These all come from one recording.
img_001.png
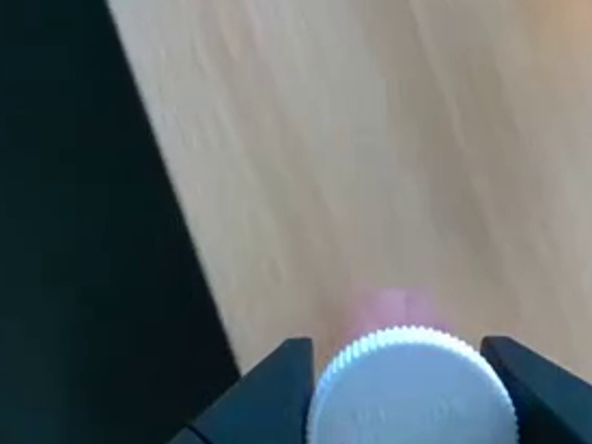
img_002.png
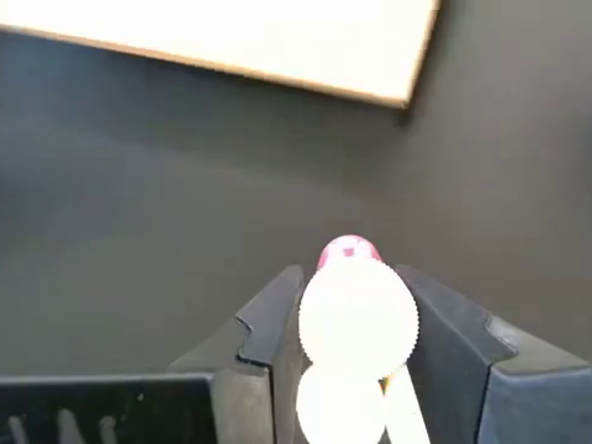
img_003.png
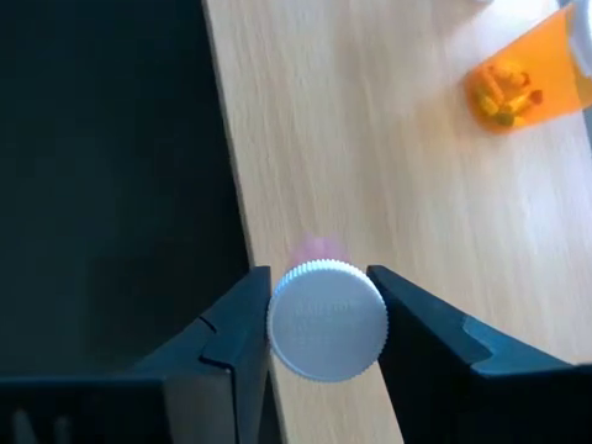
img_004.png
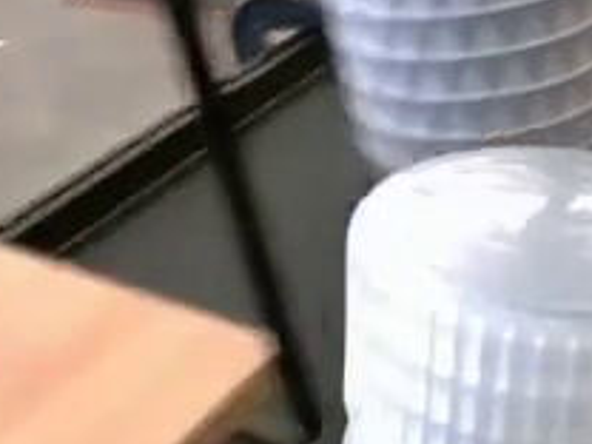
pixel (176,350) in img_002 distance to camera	307 mm
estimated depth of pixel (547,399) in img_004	62 mm
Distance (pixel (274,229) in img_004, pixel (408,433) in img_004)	361 mm
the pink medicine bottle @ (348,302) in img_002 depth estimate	89 mm
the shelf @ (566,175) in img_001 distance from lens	165 mm
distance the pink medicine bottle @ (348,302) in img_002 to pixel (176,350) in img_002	254 mm
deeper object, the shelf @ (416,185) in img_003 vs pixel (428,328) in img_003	the shelf @ (416,185) in img_003
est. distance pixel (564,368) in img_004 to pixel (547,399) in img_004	3 mm
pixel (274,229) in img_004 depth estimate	429 mm
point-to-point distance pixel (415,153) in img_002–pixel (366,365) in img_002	252 mm
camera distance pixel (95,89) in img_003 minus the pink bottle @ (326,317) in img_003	126 mm
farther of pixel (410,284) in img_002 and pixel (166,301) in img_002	pixel (166,301) in img_002
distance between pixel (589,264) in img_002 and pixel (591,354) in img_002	62 mm
